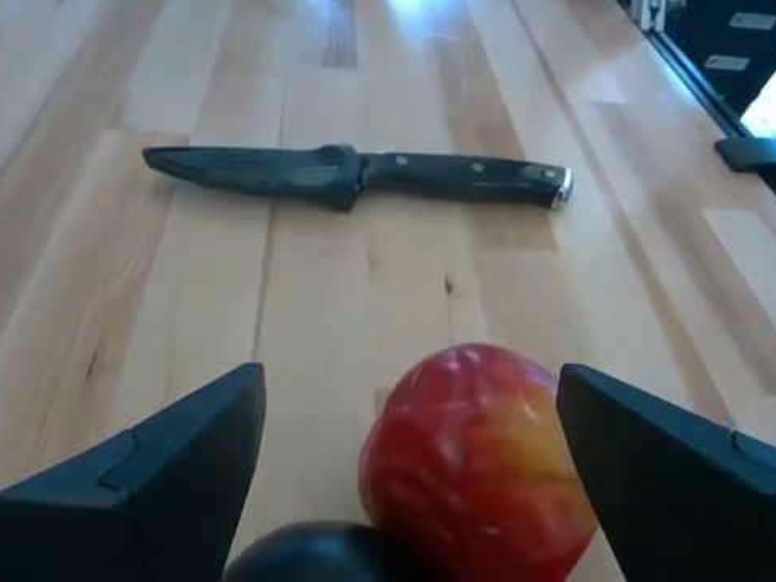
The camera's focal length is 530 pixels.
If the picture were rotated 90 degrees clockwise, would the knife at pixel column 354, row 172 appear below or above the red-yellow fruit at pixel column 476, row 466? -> Above
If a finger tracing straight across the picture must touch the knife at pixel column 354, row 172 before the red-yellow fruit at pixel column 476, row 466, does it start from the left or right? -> Left
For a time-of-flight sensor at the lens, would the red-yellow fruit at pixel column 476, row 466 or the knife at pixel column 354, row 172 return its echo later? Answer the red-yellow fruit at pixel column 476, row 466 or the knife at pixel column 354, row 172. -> The knife
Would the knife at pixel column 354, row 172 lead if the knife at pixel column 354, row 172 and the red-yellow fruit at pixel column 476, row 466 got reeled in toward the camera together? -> No
